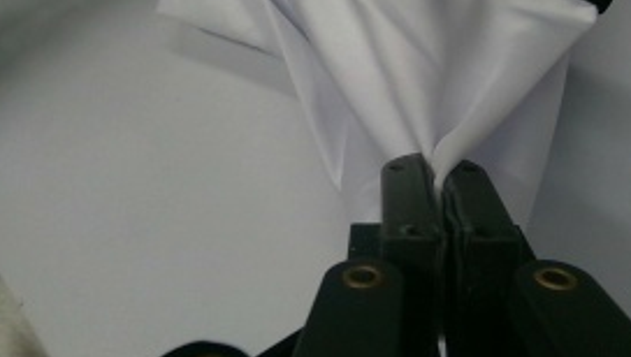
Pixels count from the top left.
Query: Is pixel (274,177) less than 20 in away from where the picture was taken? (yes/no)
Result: Yes.
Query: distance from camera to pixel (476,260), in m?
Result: Close to 0.072 m.
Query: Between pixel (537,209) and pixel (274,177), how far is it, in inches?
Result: 4.1 in
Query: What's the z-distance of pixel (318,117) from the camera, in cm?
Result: 17.7 cm.
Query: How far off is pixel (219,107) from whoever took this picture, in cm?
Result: It's about 24.1 cm away.
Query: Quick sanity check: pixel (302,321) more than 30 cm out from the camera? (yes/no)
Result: No.
